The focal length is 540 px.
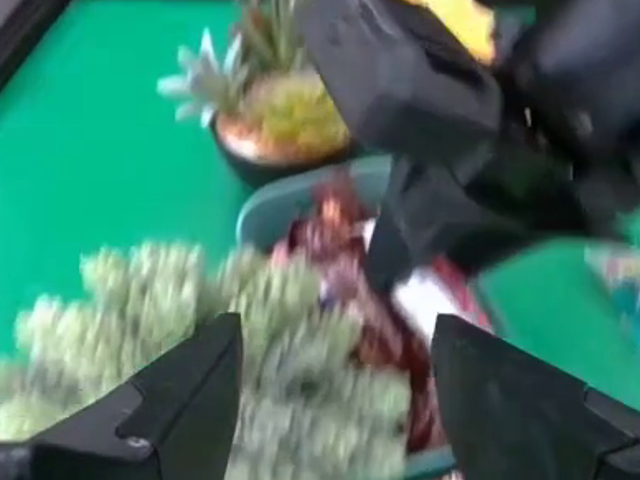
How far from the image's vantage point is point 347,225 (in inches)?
10.02

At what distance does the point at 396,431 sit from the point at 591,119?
0.114 metres

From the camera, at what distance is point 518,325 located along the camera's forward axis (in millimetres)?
304

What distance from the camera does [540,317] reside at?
30.6 centimetres

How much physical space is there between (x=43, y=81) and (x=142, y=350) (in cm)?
39.8

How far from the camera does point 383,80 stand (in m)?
0.111

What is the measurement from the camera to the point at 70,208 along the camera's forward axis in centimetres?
36.9

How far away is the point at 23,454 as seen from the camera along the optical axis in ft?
0.109

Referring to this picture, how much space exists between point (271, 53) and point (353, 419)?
226mm

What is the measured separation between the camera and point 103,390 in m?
0.149

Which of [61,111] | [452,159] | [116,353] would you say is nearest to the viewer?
[452,159]

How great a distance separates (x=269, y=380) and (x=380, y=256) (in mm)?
68

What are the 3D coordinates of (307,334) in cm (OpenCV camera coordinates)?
(-0.5, 3.2, 17.9)

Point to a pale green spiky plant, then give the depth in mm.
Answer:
(124, 319), 167 mm

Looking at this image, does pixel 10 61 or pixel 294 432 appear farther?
pixel 10 61

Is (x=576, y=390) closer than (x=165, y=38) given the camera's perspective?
Yes

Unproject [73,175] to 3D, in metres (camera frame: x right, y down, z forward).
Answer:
(-0.186, -0.049, 0.388)

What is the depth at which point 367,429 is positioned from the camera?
18.1 centimetres
